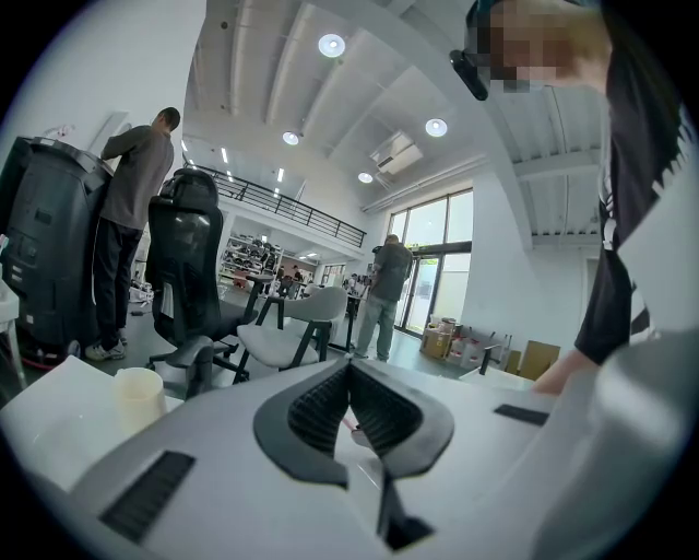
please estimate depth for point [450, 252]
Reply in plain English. Somewhere near 388 centimetres.
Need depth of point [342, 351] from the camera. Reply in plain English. Depth: 203 centimetres.
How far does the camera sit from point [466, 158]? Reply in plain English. 314 centimetres, roughly.
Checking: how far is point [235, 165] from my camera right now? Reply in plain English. The depth is 486 centimetres.
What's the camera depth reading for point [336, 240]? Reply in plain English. Depth: 583 centimetres.
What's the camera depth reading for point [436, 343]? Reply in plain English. It's 278 centimetres away.
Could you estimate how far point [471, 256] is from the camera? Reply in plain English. Looks like 310 centimetres.
